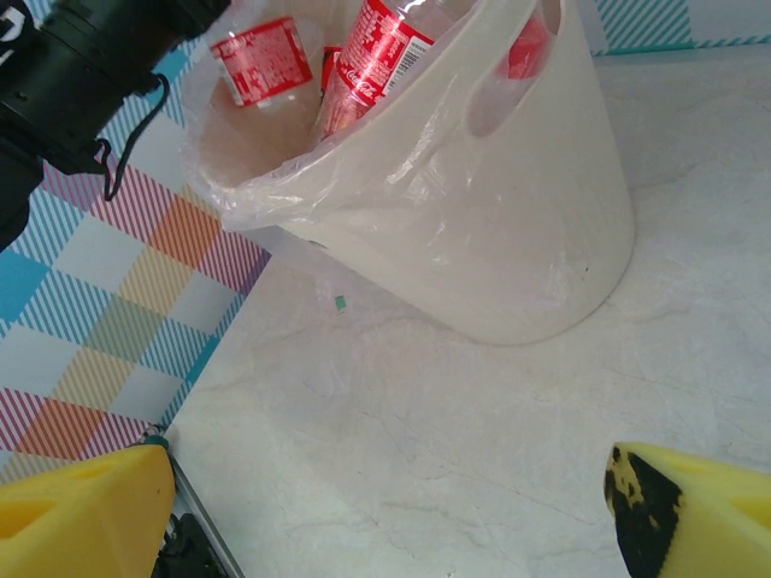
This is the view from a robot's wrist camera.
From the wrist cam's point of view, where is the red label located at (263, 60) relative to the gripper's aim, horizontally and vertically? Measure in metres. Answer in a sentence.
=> The gripper is lined up with the red label located at (263, 60) once it moves 0.081 m left and 0.071 m up.
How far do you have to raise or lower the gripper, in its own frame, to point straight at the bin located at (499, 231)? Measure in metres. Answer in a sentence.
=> For the arm to point straight at the bin located at (499, 231), its up/down shift in the gripper's own frame is 0.023 m down.
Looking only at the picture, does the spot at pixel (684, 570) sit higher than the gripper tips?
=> No.
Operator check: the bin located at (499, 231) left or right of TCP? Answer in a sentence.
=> Relative to the gripper, the bin located at (499, 231) is on the right.
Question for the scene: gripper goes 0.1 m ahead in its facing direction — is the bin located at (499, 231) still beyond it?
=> yes
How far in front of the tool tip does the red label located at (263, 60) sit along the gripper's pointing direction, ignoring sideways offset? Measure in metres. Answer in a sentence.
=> Depth-wise, along the approach, the red label located at (263, 60) lies in front of the fingers by 0.284 m.
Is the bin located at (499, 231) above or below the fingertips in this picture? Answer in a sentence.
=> The bin located at (499, 231) appears above the fingertips in the picture.
